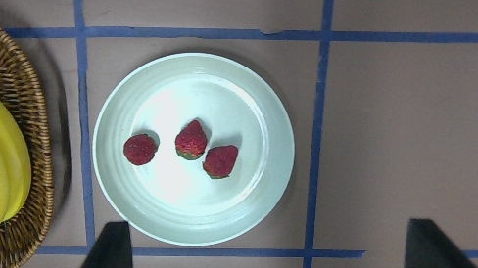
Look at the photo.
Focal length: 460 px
> the plate how wide
(a) 0.28m
(b) 0.41m
(c) 0.20m
c
> Distance of the plate from the lens?
(a) 0.10m
(b) 0.45m
(c) 0.27m
(d) 0.17m
b
> Measure the plate at pixel column 247, row 95 to the table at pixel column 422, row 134, straight line.
(a) 0.28m
(b) 0.12m
(c) 0.43m
(d) 0.19m
d
